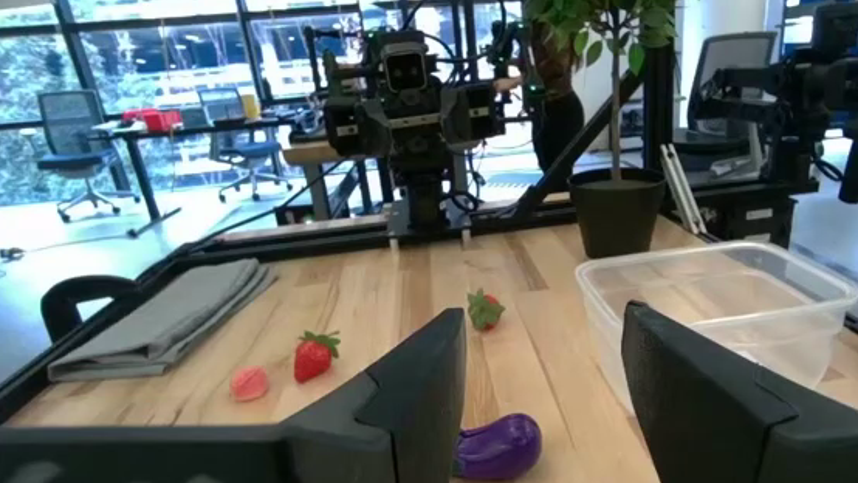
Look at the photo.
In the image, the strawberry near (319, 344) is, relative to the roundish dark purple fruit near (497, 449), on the left.
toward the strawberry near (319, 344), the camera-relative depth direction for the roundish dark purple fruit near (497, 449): farther
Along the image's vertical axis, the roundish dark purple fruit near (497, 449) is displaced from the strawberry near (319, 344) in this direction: down.
